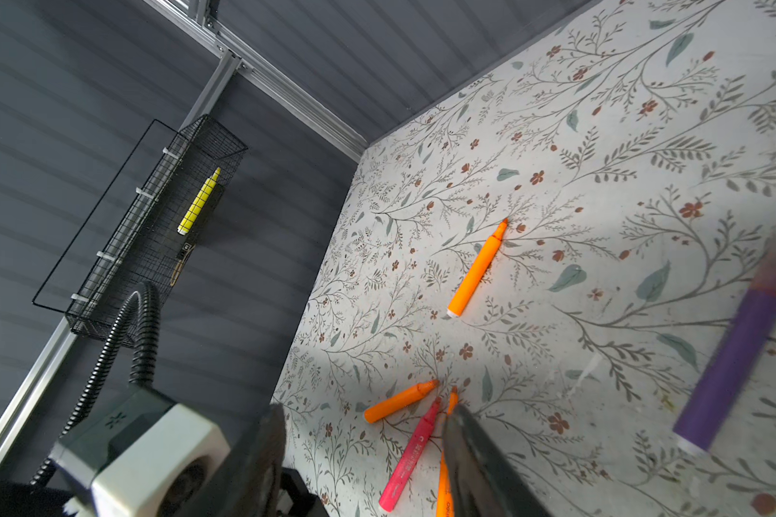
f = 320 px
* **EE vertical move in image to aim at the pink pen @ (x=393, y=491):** down
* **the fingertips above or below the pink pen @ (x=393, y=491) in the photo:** above
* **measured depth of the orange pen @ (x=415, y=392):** 35.8 cm
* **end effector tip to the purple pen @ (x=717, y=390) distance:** 22.4 cm
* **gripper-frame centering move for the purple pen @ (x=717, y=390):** 20.4 cm right; 6.8 cm down
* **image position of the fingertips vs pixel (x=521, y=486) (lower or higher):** higher
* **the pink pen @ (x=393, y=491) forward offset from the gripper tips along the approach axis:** 12.1 cm
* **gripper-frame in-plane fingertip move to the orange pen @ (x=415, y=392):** 5.9 cm right; 21.7 cm down
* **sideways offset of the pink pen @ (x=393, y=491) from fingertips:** 3.1 cm right
